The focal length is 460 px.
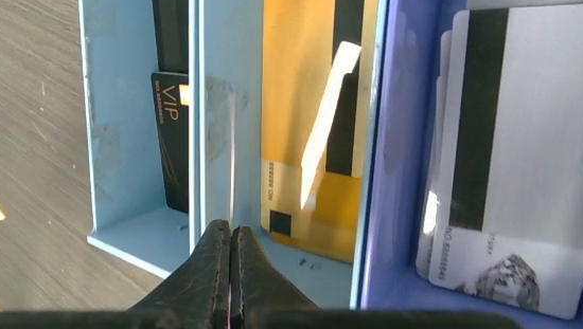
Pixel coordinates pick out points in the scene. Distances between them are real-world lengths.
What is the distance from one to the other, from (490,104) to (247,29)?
0.338ft

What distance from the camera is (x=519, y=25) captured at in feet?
0.563

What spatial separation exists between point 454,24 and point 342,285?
0.383ft

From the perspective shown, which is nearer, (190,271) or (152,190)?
(190,271)

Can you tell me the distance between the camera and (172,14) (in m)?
0.239

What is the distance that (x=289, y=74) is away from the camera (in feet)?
0.698

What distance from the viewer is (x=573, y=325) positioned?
0.610 ft

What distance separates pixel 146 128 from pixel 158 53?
4.3cm

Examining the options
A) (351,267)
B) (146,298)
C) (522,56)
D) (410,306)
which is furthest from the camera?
(351,267)

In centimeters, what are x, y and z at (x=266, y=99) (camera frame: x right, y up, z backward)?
(-1.3, 3.1, -22.2)

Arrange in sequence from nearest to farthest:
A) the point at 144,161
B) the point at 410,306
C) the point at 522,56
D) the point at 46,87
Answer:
the point at 522,56
the point at 410,306
the point at 144,161
the point at 46,87

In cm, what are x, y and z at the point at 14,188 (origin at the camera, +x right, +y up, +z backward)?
(-25.9, -2.2, -40.0)

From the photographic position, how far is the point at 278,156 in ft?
0.741

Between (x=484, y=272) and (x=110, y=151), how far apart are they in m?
0.188

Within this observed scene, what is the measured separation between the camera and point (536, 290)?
189mm

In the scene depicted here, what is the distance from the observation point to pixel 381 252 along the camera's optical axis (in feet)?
0.575

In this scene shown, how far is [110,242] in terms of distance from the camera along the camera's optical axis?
0.231m

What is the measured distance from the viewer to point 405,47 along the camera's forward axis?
158mm

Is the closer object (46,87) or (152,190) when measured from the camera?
(152,190)

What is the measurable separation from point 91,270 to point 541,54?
1.139ft

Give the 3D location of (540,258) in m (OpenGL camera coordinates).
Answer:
(0.095, -0.037, -0.186)

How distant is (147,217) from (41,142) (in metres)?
0.171

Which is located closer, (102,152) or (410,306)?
(410,306)
